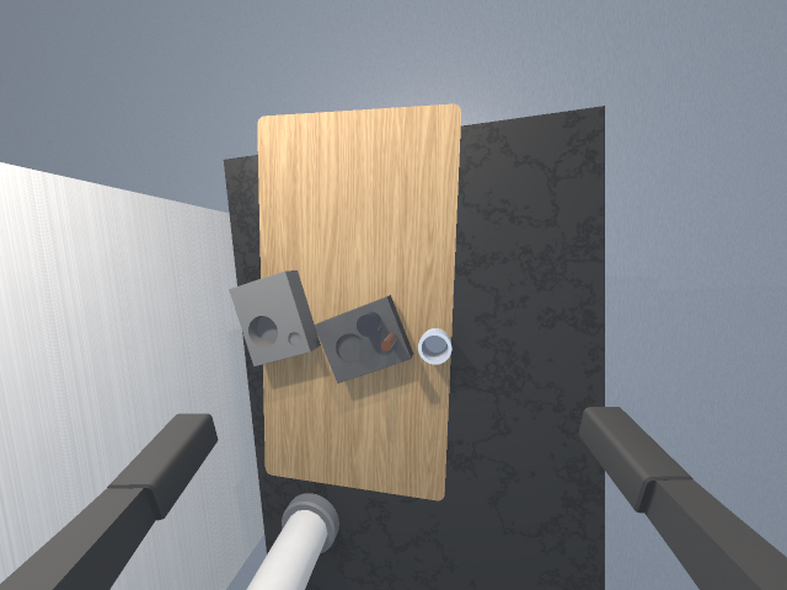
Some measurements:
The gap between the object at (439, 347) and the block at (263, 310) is 15.1 cm.
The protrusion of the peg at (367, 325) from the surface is 2.5 cm.
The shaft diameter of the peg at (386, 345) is 1.3 cm.
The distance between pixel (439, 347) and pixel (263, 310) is 25.4 cm.
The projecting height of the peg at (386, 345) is 4.3 cm.
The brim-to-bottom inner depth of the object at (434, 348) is 3.3 cm.
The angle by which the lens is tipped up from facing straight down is 12 degrees.
